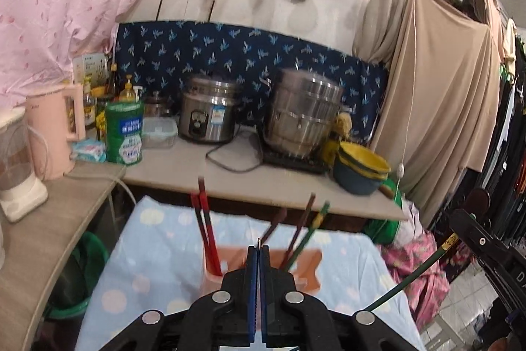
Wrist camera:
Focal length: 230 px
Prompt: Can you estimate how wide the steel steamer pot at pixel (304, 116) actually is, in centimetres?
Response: 23.8

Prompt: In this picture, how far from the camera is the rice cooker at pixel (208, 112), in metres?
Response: 0.791

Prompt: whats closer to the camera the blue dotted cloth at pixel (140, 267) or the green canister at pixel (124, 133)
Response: blue dotted cloth

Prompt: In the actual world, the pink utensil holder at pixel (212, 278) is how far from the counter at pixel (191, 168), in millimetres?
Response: 512

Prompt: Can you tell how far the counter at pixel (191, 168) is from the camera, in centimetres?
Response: 70.3

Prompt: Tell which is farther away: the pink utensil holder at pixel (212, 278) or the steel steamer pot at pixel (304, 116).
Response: steel steamer pot

